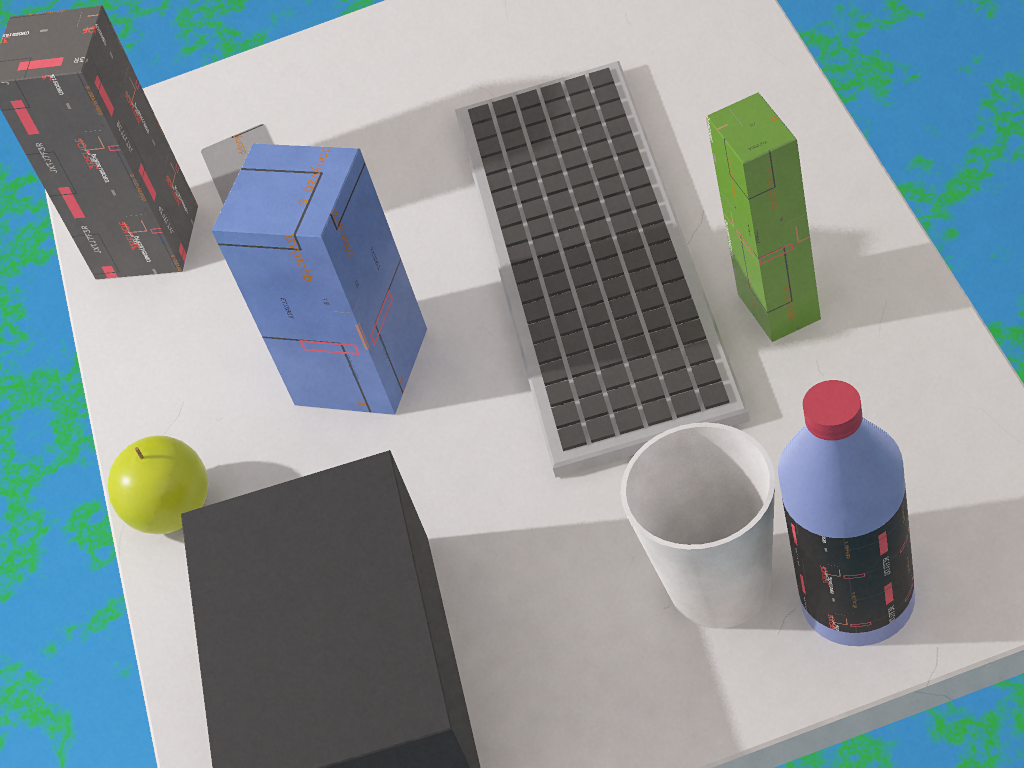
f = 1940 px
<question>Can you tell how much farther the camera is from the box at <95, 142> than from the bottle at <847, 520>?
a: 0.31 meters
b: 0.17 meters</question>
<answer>a</answer>
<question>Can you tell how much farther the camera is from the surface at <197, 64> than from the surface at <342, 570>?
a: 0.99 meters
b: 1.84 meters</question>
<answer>b</answer>
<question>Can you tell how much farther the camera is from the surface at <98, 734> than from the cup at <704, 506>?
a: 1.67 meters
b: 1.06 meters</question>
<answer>b</answer>
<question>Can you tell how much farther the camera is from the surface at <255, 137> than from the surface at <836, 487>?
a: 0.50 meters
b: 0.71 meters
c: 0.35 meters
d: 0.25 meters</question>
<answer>a</answer>
